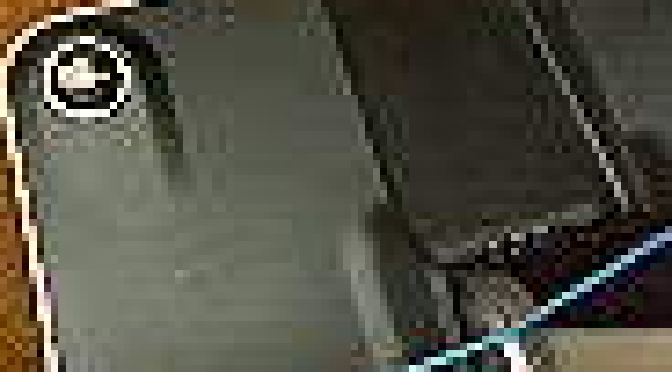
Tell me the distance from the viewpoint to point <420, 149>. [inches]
19.2 inches.
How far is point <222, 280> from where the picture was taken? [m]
About 0.408 meters from the camera.
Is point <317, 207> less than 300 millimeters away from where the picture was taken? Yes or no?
No
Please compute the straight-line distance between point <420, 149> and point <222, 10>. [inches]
About 6.8 inches, straight-line.
